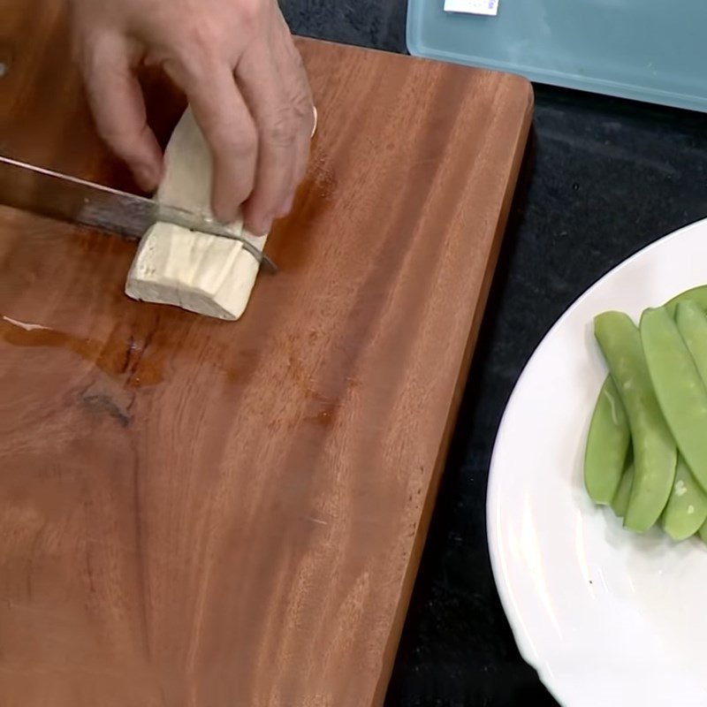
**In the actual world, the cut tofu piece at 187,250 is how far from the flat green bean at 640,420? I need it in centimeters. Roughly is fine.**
roughly 19 centimeters

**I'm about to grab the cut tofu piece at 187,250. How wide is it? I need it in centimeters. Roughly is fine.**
roughly 5 centimeters

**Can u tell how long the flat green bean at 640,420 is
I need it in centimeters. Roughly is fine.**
roughly 8 centimeters

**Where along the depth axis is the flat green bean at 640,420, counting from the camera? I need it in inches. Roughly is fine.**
roughly 21 inches

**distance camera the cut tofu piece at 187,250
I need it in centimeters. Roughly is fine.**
roughly 56 centimeters

